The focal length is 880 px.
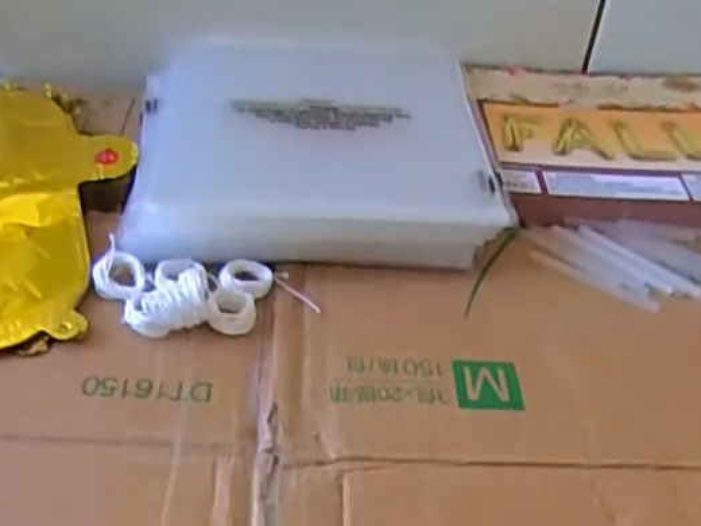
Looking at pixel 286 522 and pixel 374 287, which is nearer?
pixel 286 522

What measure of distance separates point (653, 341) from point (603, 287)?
0.146ft

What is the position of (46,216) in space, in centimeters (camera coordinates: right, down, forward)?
(-18.1, -2.8, 52.3)

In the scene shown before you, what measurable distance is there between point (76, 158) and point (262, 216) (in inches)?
5.37

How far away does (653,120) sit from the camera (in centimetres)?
64.2

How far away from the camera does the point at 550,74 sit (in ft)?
2.276

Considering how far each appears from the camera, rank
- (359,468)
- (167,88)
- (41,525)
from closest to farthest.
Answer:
1. (41,525)
2. (359,468)
3. (167,88)

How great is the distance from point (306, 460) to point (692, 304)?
0.251 m

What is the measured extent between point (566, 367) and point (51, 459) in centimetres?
26.2

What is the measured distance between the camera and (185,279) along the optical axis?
473 mm

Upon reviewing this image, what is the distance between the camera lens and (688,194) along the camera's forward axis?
575 mm

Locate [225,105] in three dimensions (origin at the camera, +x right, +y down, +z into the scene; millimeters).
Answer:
(-85, -108, 603)

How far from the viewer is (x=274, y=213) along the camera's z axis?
1.717 ft

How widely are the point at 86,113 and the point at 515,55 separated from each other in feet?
1.099

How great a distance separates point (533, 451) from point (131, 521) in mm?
190

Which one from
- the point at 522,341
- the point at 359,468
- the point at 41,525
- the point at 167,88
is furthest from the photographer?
the point at 167,88

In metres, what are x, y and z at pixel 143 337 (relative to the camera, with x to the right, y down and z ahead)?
(-0.109, 0.040, 0.465)

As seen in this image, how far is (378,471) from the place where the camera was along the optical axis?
1.351 feet

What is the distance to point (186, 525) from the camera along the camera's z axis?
15.08 inches

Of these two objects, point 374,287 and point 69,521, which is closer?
point 69,521

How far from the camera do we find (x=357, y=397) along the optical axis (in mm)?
445

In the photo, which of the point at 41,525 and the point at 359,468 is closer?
the point at 41,525

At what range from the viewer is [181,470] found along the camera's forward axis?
0.403 meters
